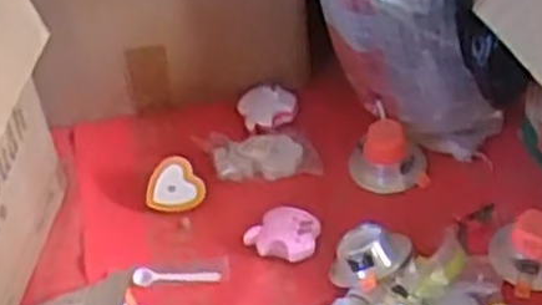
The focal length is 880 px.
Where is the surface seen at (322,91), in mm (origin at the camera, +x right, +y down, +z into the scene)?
(70, -82, 1189)

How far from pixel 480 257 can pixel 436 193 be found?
0.427 ft

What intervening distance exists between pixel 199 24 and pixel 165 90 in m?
0.119

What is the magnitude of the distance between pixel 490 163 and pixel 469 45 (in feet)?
0.671

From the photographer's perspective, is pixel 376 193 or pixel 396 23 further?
pixel 376 193

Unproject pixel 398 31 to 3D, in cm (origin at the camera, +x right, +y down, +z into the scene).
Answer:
(14.6, -13.9, 99.8)

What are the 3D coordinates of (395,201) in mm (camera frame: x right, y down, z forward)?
(159, 62, 1106)

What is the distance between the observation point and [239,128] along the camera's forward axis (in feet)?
3.941

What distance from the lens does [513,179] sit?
1.099m

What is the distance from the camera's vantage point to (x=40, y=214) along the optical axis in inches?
41.71

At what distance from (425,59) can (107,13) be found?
1.291 ft

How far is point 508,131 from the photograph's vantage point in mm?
1135

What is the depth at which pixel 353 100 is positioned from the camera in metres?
1.186

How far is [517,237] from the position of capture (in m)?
0.968

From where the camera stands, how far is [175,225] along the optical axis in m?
1.094

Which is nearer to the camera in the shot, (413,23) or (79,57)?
(413,23)

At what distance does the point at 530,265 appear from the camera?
38.72 inches

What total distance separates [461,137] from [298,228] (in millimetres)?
291

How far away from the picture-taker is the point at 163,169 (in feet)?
3.611

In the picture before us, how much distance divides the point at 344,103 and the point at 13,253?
1.516ft
